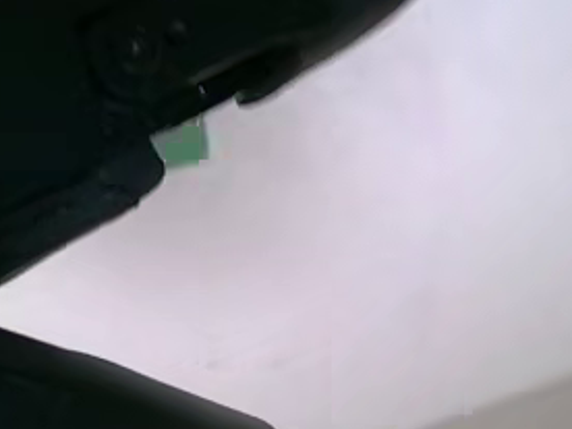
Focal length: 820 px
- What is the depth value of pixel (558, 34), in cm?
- 37.9 cm
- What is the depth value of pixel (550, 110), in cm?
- 41.5 cm
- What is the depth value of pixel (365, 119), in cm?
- 37.4 cm
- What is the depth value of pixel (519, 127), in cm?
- 41.6 cm
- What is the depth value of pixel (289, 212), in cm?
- 40.0 cm
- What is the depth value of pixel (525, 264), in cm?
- 51.6 cm
